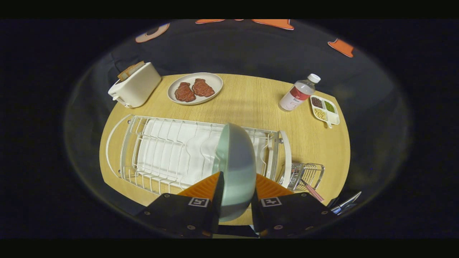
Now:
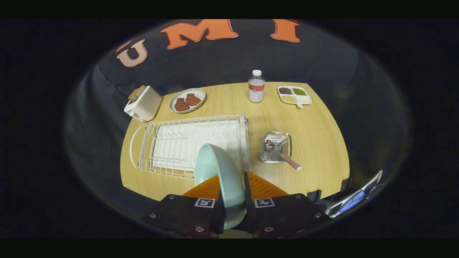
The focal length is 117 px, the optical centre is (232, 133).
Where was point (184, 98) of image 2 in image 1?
[191, 83]
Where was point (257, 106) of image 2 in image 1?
[286, 115]
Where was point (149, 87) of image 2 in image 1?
[148, 64]
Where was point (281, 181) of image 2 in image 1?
hidden
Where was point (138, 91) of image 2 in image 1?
[133, 68]
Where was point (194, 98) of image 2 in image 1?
[204, 86]
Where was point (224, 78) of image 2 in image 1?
[248, 67]
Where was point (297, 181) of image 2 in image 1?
hidden
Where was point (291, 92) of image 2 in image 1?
[322, 106]
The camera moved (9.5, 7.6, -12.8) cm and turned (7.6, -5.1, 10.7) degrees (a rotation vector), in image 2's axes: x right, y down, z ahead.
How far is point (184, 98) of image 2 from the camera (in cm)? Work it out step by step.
Match in image 1: (191, 83)
Lens distortion: too large to triangulate
Depth by eye ≈ 54.0 cm
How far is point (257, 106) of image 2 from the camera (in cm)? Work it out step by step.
Match in image 1: (286, 115)
Lens distortion: too large to triangulate
Depth by eye ≈ 47.8 cm
